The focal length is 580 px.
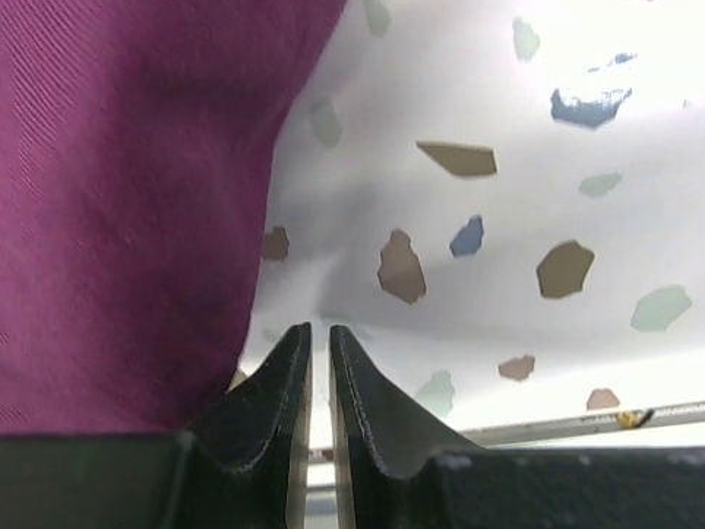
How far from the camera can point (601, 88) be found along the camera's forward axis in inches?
4.81

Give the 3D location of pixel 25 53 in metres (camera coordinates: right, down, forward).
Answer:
(-0.055, -0.035, 0.093)

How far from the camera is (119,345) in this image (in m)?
0.119

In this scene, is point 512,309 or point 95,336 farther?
point 512,309

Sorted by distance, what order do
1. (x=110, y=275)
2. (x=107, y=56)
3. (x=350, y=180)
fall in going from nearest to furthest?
(x=107, y=56) → (x=110, y=275) → (x=350, y=180)

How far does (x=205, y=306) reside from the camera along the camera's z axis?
12.6cm

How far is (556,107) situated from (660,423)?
0.092m

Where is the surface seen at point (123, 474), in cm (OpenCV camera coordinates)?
(-1.3, 1.2, 3.2)

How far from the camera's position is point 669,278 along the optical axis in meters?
0.138

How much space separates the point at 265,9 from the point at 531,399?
0.396 ft

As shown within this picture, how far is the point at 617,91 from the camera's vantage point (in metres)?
0.122

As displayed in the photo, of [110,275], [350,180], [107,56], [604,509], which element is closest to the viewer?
[604,509]

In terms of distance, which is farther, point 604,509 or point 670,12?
point 670,12

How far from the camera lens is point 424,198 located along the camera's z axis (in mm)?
140

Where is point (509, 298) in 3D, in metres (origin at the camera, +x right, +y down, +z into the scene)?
(0.040, 0.009, 0.148)

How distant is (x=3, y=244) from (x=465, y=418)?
0.127m

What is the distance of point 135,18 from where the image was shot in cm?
8.9

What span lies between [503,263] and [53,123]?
10.4cm

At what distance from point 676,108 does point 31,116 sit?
4.95 inches

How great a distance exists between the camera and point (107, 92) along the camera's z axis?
0.309 ft

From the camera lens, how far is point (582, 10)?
116 millimetres

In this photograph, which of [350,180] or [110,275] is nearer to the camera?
[110,275]

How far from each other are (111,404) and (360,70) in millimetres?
93
